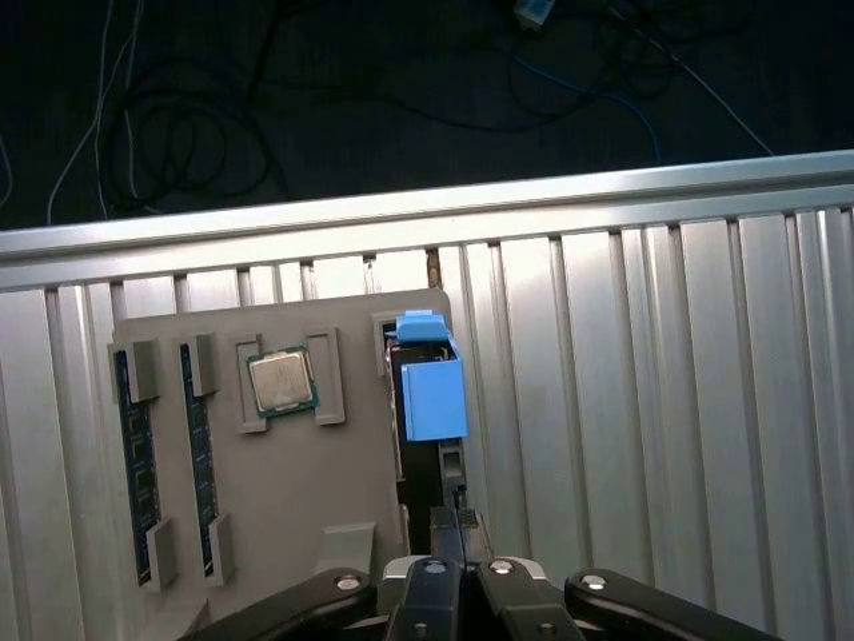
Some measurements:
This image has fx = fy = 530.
Set the gripper width for the small square silver processor chip at pixel x=280, y=374: how wide is it?
[1] 1.6 centimeters
[2] 3.4 centimeters
[3] 7.1 centimeters
[4] 0.8 centimeters
[2]
The small square silver processor chip at pixel x=280, y=374 — depth?
[1] 15.6 centimeters
[2] 31.3 centimeters
[2]
